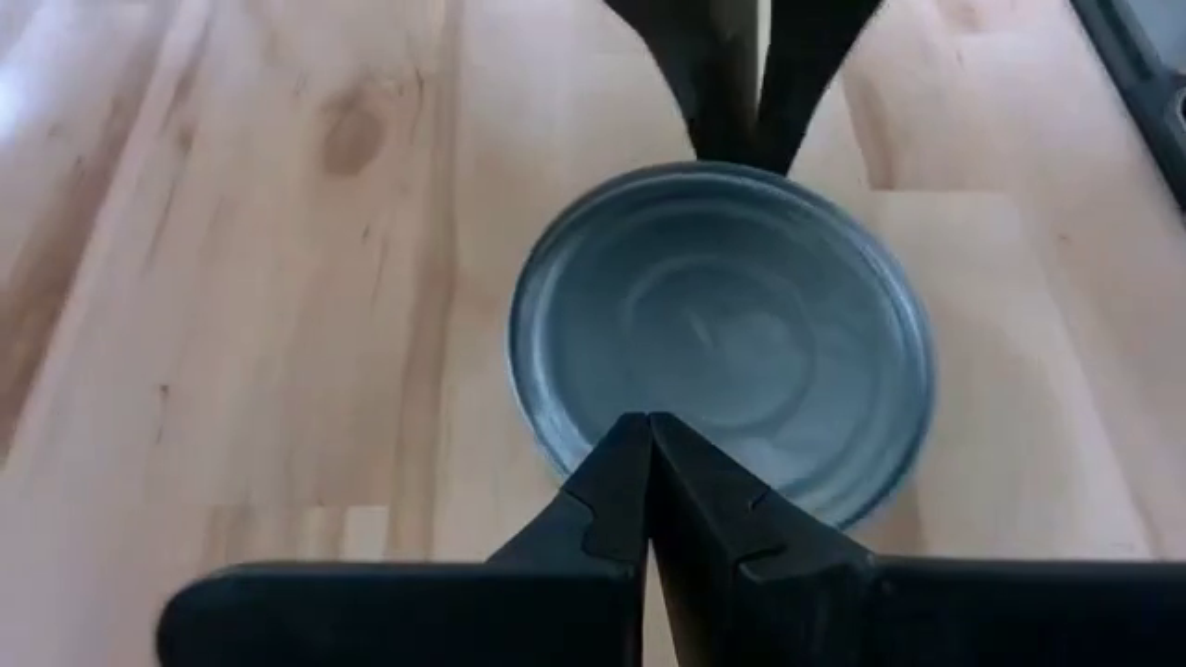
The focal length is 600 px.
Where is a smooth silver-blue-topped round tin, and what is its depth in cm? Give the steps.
Position in the image: (714, 306)
Endpoints: (516, 295), (933, 373)
Span in the image = sqrt((933 - 516)**2 + (373 - 295)**2) = 424 px
True span ~ 8.9 cm
Depth = focal length * true span / span in the image = 600 * 8.9 / 424 = 12.6 cm
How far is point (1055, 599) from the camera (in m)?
0.035
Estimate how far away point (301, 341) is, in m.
0.151
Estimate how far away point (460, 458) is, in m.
0.141
